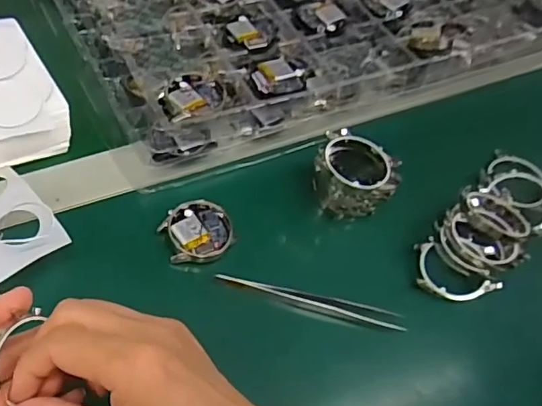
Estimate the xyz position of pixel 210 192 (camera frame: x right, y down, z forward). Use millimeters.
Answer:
(-50, -7, 417)

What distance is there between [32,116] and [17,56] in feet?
0.190

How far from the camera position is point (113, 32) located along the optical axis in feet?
1.465

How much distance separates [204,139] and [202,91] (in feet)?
0.118

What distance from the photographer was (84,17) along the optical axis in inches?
17.74

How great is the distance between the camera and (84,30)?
438 mm

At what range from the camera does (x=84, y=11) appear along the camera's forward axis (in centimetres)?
45.6

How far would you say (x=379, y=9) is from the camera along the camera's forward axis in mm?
524

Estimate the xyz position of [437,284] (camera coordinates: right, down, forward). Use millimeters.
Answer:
(107, 59, 396)

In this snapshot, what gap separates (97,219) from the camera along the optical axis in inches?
15.01

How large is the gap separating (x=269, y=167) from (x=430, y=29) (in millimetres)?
190

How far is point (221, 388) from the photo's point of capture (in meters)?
0.221

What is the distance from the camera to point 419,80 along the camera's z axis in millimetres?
486

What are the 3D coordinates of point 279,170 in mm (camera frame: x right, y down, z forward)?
(1, -22, 418)

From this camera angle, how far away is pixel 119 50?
1.429ft
